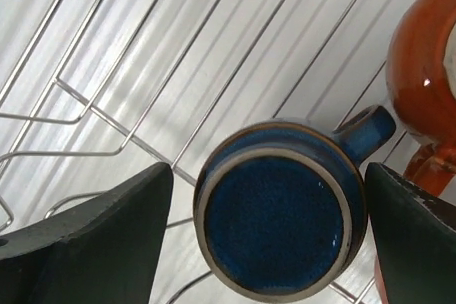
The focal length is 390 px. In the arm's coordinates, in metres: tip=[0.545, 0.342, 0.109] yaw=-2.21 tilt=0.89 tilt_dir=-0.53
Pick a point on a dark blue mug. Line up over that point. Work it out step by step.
Dark blue mug: pixel (281, 206)
Spot straight below the gripper: (268, 170)
Error right in the image ≈ 0.009 m
Error up in the image ≈ -0.006 m
Image right, in the arm's axes = (cos(yaw), sin(yaw)) = (cos(-2.21), sin(-2.21)) = (-0.597, -0.803)
Image up, in the arm's axes = (-sin(yaw), cos(yaw)) = (0.803, -0.597)
Move = error right · image right + error up · image up = 0.009 · (-0.597, -0.803) + (-0.006) · (0.803, -0.597) = (-0.010, -0.004) m
New position = tip + move = (0.545, 0.342) + (-0.010, -0.004) = (0.535, 0.338) m
Distance to move = √((-0.010)² + (-0.004)²) = 0.011 m
Lined up before moving (within 0.02 m)? 0.011 < 0.02, so yes
